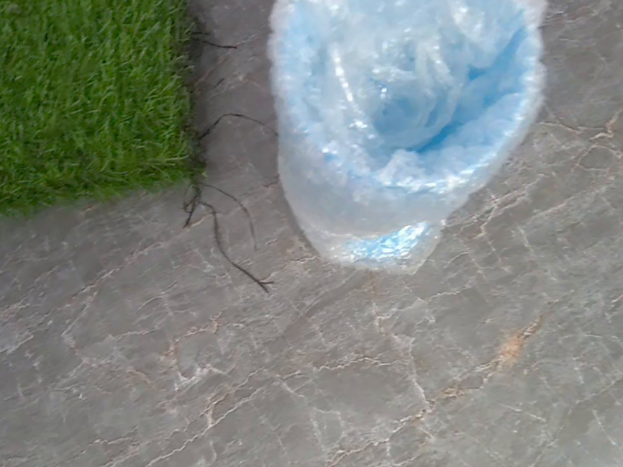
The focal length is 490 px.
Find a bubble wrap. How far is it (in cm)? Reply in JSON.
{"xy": [406, 47], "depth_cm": 18.5}
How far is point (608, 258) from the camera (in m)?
0.311
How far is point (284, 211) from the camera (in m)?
0.335
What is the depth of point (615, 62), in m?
0.333
